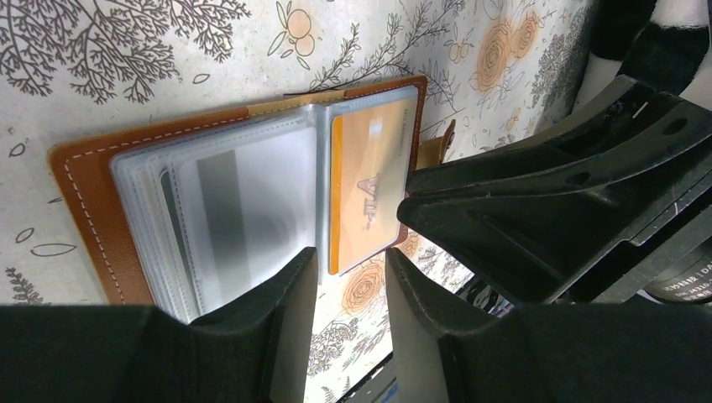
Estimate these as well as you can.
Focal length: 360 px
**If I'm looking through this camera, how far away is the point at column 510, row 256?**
about 6.8in

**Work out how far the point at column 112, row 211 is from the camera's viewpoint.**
about 4.1in

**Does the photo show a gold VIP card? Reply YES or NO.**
YES

